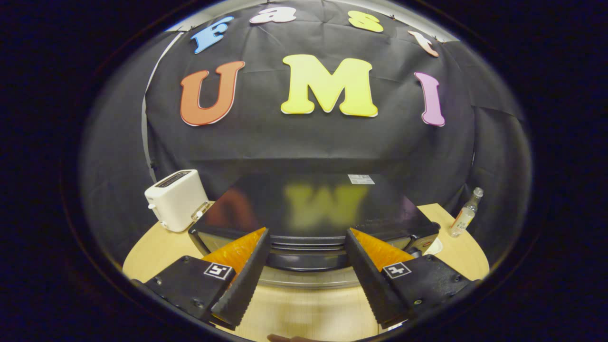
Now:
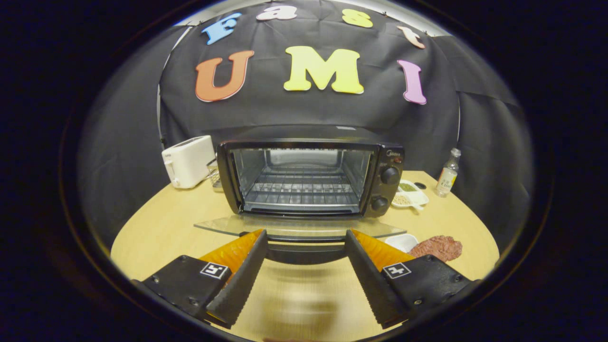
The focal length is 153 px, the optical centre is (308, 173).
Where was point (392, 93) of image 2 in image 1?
[409, 114]
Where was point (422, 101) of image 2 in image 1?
[441, 123]
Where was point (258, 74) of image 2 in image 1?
[250, 92]
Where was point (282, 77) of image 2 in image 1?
[279, 96]
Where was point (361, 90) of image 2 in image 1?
[375, 112]
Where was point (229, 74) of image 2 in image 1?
[216, 91]
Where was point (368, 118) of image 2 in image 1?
[382, 148]
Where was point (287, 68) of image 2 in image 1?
[285, 83]
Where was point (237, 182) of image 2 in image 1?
hidden
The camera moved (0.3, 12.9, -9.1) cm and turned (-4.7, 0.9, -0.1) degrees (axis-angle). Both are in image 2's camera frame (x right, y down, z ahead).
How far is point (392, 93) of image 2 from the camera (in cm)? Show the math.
In image 1: (409, 114)
Lens distortion: too large to triangulate
Estimated depth ~ 54.6 cm
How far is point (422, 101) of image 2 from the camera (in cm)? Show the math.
In image 1: (441, 123)
Lens distortion: too large to triangulate
Estimated depth ~ 54.0 cm
